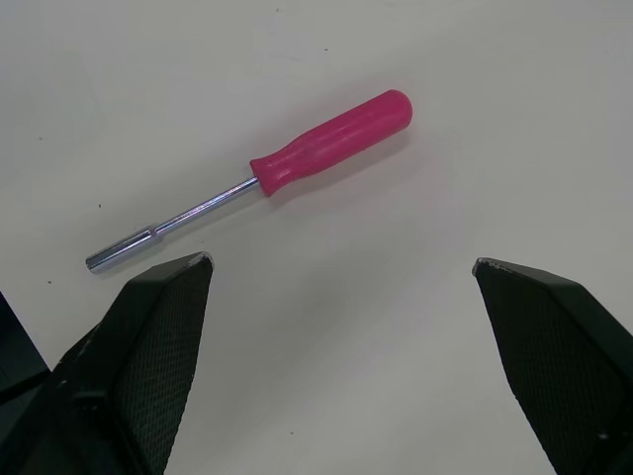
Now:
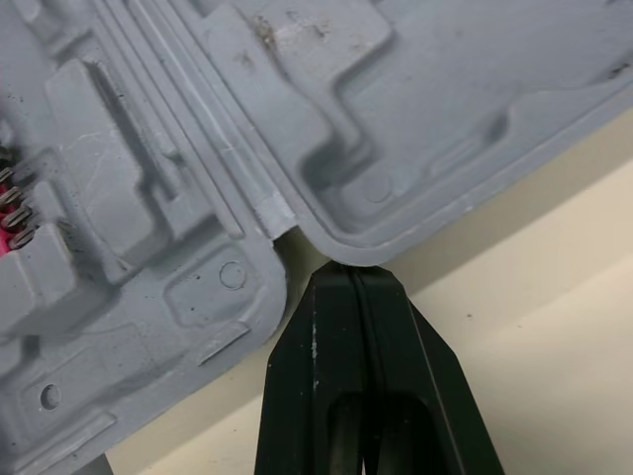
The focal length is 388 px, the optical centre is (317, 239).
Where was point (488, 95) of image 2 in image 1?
out of view
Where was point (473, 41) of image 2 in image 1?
out of view
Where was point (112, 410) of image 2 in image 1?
out of view
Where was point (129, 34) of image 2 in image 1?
out of view
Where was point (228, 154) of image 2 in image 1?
out of view
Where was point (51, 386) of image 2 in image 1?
out of view
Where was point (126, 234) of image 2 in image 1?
out of view
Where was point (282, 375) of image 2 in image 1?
on the gripper
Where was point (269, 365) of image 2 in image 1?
on the gripper
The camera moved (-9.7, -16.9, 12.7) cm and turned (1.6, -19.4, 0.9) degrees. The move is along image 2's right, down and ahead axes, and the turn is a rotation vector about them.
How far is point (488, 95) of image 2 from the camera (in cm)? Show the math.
Match in image 1: out of view, so can't triangulate
Depth by eye ≈ 9.6 cm
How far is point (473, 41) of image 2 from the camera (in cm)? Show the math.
Match in image 1: out of view, so can't triangulate
Depth by eye ≈ 9.9 cm
